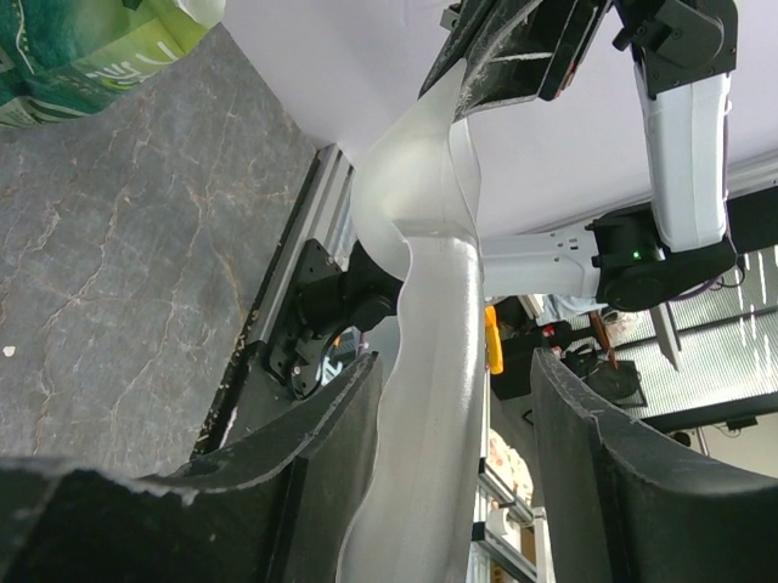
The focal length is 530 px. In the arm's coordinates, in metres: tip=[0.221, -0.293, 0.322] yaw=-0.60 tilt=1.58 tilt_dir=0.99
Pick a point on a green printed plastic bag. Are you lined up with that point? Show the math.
Green printed plastic bag: at (40, 57)
Going straight down, the gripper lands: left of the picture
Gap right in the picture ≈ -0.103 m (as if seen from straight overhead; perspective puts the point's pixel right of the landing spot)
Gap up in the picture ≈ 0.186 m
Picture right, in the arm's axes = (cos(yaw), sin(yaw)) = (cos(-0.60), sin(-0.60)) = (0.825, -0.565)
Picture up, in the arm's axes = (-sin(yaw), cos(yaw)) = (0.565, 0.825)
Move = gap right × picture right + gap up × picture up = -0.103 × (0.825, -0.565) + 0.186 × (0.565, 0.825) = (0.020, 0.212) m
Target = tip + move = (0.221, -0.293) + (0.020, 0.212) = (0.241, -0.081) m
Distance to move = √(0.020² + 0.212²) = 0.213 m
Lined up (within 0.02 m)? 0.213 ≥ 0.02, so no
